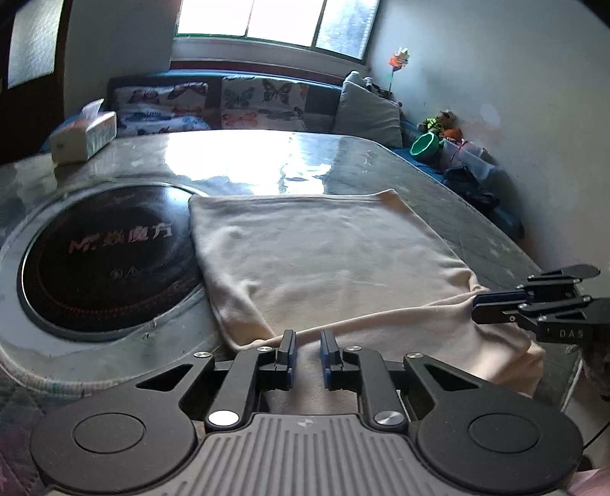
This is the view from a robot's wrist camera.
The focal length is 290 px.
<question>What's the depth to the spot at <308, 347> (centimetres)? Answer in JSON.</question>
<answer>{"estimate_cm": 16.7}</answer>
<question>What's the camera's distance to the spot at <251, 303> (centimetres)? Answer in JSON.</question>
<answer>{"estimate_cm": 18.8}</answer>
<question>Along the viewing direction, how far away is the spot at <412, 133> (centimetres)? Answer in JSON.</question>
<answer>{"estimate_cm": 211.4}</answer>
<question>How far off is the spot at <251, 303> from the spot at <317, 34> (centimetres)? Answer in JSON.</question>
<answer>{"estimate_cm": 316.7}</answer>
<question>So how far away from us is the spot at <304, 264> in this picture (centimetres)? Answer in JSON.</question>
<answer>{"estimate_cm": 25.2}</answer>
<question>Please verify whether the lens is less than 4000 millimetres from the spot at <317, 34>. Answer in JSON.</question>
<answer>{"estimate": true}</answer>
